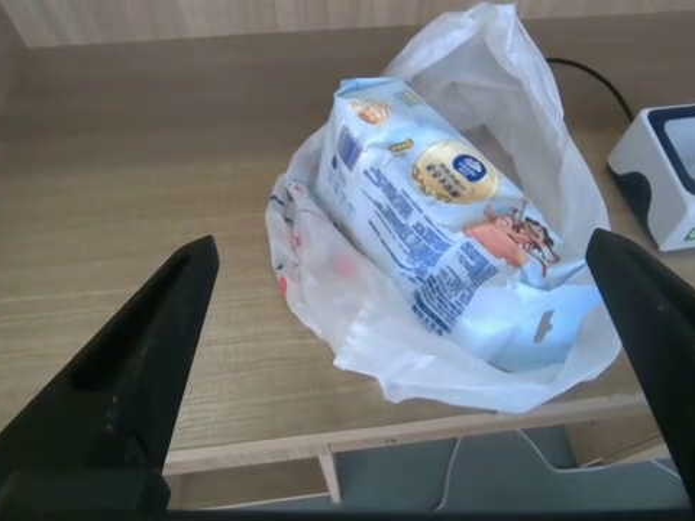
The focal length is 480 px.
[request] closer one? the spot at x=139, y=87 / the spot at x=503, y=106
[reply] I'd say the spot at x=503, y=106.
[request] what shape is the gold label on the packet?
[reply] the gold label is roughly round.
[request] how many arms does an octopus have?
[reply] an octopus has eight arms.
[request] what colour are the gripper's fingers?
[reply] the gripper's fingers are black.
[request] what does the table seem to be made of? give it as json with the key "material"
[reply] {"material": "wood"}
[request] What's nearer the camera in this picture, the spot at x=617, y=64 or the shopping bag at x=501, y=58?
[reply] That's the shopping bag at x=501, y=58.
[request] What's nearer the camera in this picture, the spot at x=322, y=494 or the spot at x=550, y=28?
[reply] The spot at x=550, y=28 is in front.
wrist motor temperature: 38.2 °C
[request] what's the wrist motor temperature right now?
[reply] 38.2 °C
